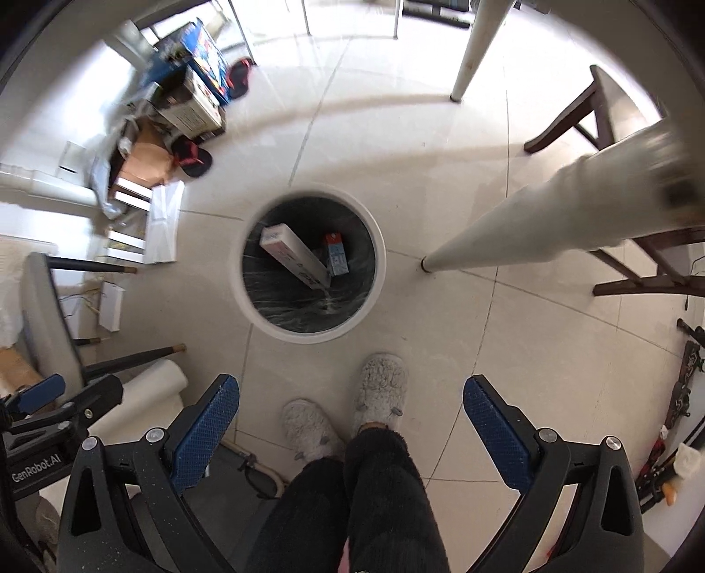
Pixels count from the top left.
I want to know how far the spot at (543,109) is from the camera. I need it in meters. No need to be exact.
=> 0.62
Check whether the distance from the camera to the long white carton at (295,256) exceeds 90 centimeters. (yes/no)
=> no
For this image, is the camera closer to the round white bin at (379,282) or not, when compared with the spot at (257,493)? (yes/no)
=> yes
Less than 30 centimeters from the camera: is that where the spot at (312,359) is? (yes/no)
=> no
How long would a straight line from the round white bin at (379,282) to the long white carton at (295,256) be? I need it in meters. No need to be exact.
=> 0.17
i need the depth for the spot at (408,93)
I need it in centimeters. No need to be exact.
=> 65
